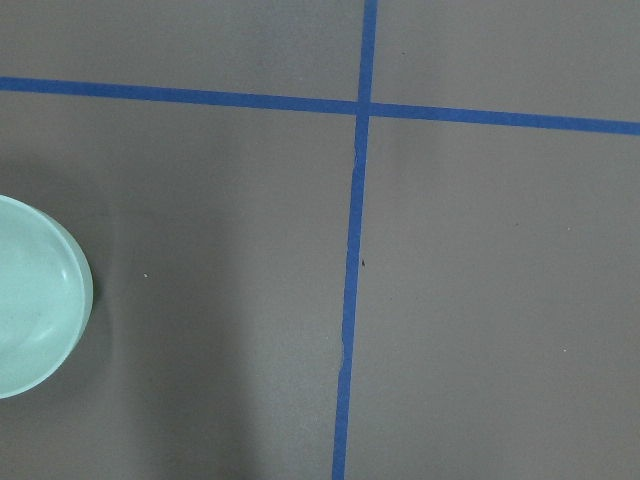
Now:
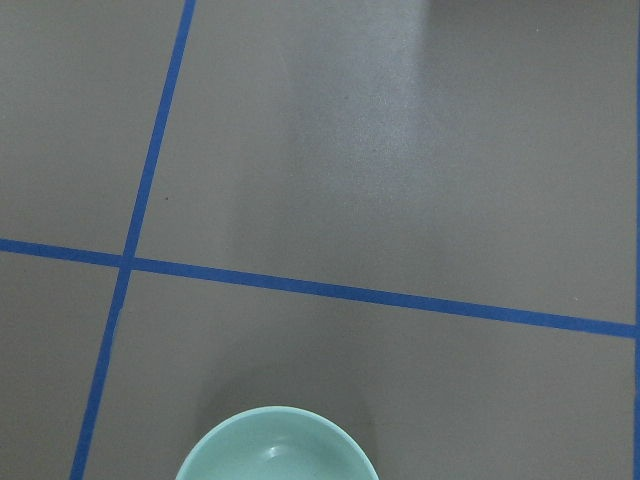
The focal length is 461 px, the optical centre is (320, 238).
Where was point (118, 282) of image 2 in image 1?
out of view
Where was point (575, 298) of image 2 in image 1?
[300, 78]
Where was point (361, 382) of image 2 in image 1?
[91, 176]
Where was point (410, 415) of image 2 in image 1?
[141, 203]
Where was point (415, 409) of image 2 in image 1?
[146, 197]
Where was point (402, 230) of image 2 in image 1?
[120, 15]
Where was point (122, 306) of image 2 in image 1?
out of view
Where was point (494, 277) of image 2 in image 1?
[219, 61]
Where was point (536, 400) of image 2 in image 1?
[261, 179]
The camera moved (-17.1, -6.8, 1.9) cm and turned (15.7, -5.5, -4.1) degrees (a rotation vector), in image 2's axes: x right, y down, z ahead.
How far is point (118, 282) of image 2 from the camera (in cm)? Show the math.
Match in image 1: out of view, so can't triangulate
Depth by eye ≈ 37.2 cm
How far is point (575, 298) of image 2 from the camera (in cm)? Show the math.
Match in image 1: (300, 78)
Lens distortion: small
Without the rotation = (300, 78) rotated by (-15.7, 5.5, 4.1) degrees = (351, 211)
Shift in x = 351 - 575 = -224 px
Pixels from centre = 351 - 320 = 31 px
Depth = (focal length × move right - pixels from centre × move ahead) / shift = (461 × (-17.1) - 31 × 1.9) / (-224) = (-7883.1 - 58.9) / (-224) = -7942 / (-224) = 35.5 cm
